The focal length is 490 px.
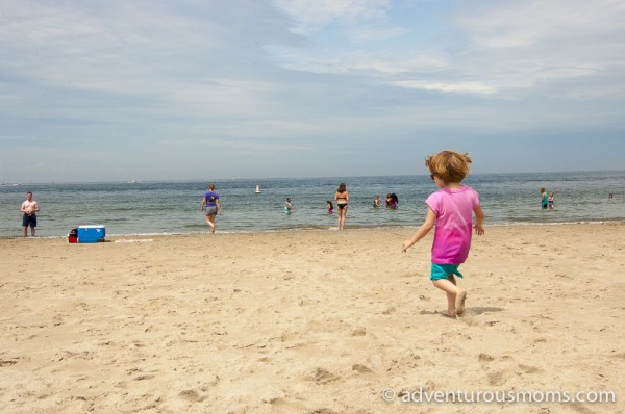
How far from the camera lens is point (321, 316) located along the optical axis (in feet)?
19.2

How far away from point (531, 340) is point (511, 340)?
7.1 inches

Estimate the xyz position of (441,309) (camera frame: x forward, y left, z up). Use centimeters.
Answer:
(607, -159, -127)

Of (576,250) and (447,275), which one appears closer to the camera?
(447,275)

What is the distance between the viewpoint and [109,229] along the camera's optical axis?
22.7 m

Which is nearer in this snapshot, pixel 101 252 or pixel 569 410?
pixel 569 410

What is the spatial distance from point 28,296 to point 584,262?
9452mm

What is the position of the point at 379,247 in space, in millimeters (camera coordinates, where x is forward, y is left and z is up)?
(12789, -1745, -1042)

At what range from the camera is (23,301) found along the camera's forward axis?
7.07 meters

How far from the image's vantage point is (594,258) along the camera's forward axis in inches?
376

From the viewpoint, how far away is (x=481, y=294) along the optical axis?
271 inches

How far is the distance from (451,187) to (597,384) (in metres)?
2.25

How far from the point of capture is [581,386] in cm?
363

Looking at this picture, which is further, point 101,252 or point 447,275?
point 101,252

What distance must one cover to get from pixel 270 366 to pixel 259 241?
35.2 ft

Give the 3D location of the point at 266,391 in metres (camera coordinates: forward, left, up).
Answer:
(3.79, 0.36, -1.42)

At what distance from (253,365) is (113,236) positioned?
15.5 meters

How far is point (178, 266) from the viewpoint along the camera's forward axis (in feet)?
32.3

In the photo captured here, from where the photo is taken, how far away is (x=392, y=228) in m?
19.8

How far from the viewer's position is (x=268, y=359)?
4.46 m

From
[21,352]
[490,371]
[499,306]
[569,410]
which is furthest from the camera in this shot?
[499,306]

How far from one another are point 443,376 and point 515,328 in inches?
63.6

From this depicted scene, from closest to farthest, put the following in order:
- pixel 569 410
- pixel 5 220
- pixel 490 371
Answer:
pixel 569 410, pixel 490 371, pixel 5 220
